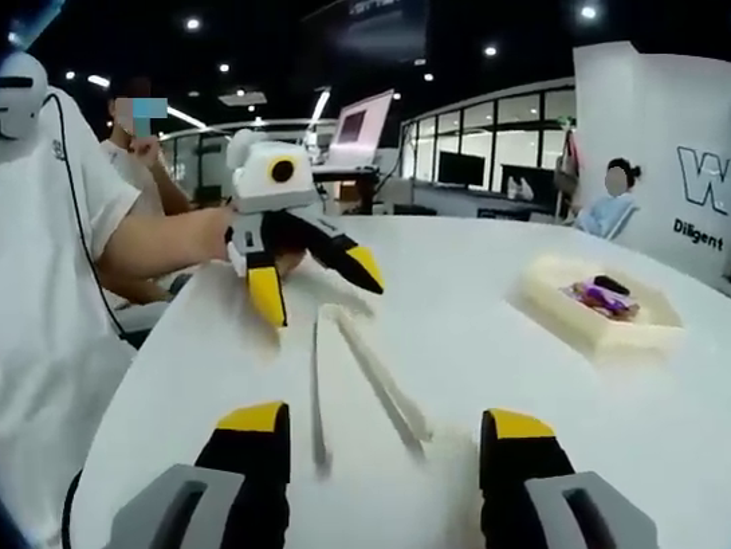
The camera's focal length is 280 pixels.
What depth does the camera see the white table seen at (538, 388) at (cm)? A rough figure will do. about 14 centimeters
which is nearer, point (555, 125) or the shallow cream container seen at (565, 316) the shallow cream container seen at (565, 316)
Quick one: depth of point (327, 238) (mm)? about 229 millimeters
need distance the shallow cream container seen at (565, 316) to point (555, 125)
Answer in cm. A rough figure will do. about 375 centimeters
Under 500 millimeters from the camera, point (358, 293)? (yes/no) yes
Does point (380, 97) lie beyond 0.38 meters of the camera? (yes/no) yes
